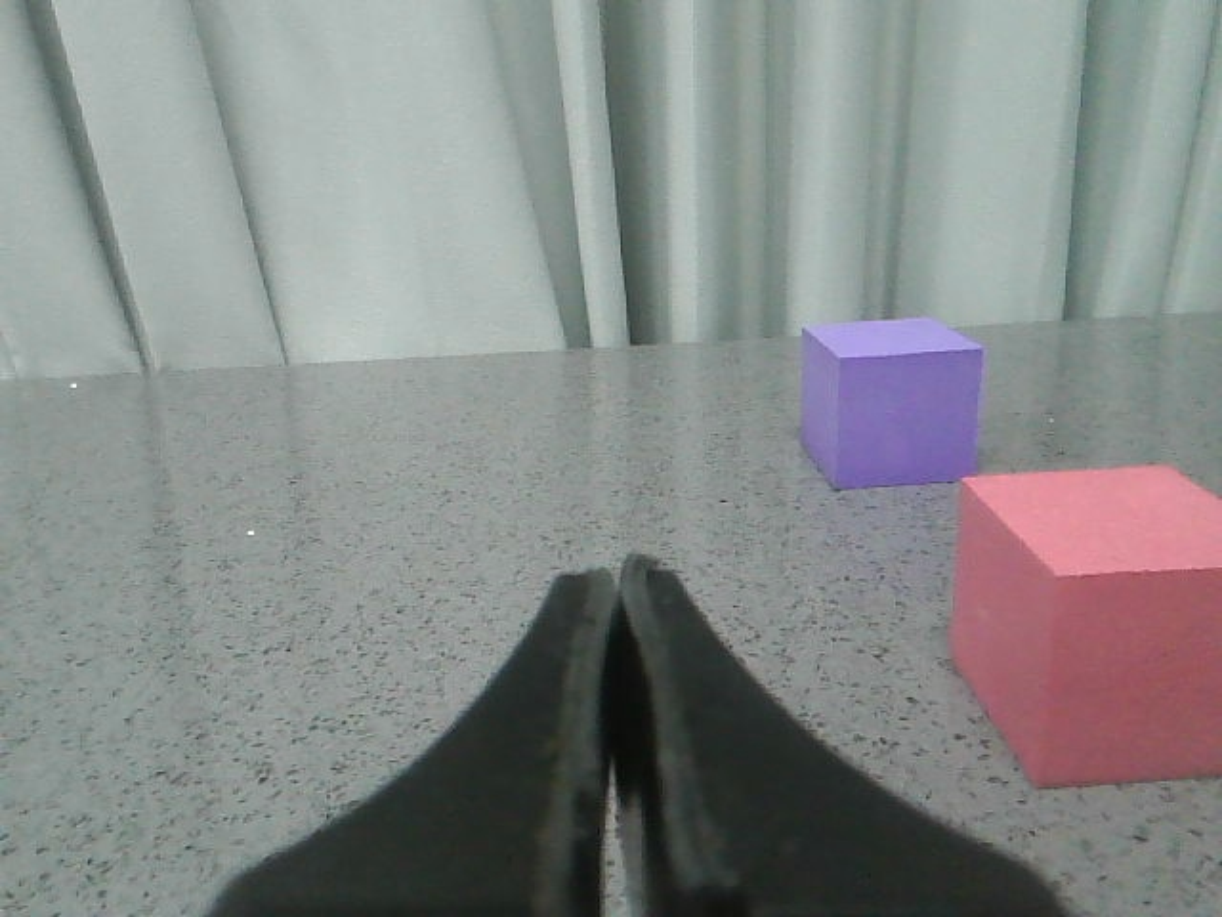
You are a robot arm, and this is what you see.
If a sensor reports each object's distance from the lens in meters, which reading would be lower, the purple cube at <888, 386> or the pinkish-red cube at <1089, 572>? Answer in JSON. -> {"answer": "the pinkish-red cube"}
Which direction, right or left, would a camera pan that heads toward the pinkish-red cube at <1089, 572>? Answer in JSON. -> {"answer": "right"}
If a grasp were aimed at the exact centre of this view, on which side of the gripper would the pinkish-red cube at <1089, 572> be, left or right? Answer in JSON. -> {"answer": "right"}
